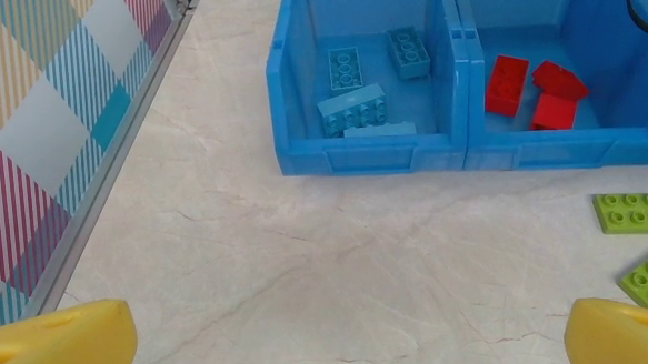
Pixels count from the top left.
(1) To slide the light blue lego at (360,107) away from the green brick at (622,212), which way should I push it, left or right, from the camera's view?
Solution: Left
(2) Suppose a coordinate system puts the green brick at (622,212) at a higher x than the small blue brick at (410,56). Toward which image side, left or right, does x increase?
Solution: Right
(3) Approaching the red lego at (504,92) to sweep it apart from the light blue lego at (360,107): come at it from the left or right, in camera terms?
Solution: Left
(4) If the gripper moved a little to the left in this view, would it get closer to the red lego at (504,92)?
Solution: No
